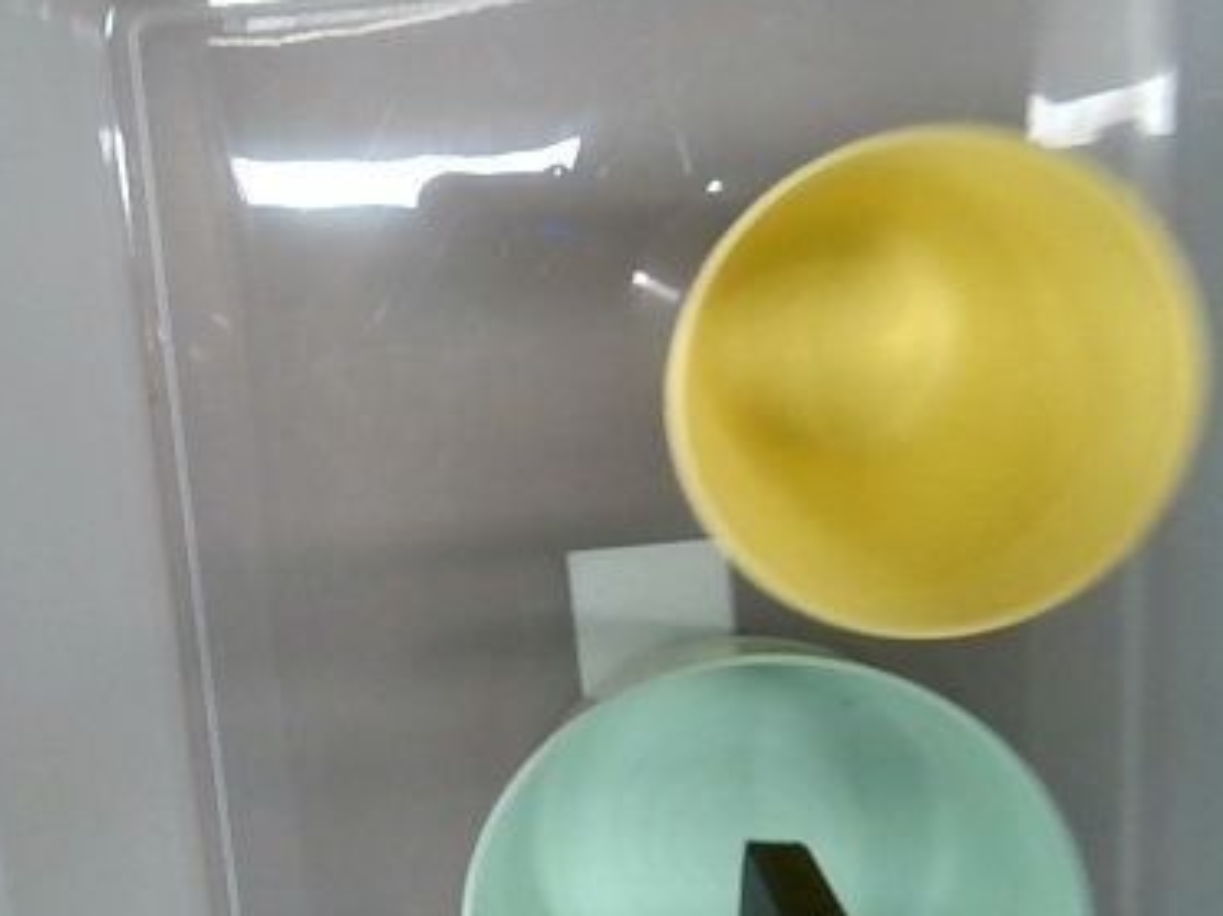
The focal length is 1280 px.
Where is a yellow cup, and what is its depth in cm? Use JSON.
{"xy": [941, 357], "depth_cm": 25.7}
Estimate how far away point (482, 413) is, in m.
0.28
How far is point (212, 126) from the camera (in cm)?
27.3
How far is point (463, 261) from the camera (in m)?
0.27
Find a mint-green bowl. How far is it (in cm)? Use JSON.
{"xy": [604, 874], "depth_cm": 29.0}
